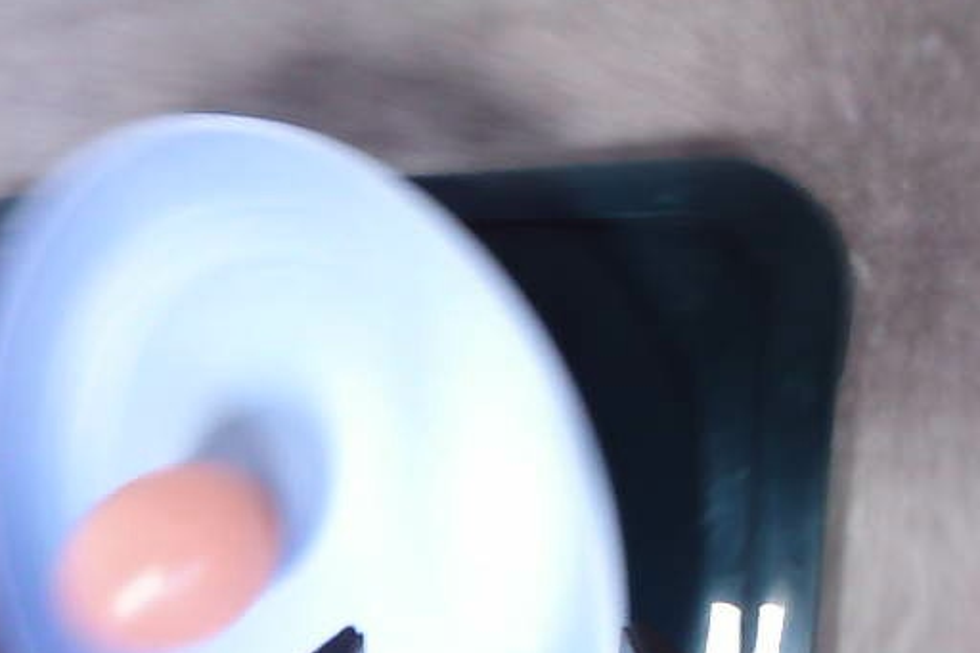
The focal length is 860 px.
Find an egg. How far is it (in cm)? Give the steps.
Pixel: (178, 548)
Edge pixels: (134, 479), (198, 639)
Size in pixels = √((198 − 134)² + (639 − 479)²) = 172 px
Actual size ≈ 4.1 cm
Distance = focal length × actual size / size in pixels = 860 × 4.1 / 172 = 20.5 cm
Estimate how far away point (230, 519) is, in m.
0.207
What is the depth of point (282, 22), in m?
0.200
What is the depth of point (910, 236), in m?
0.147
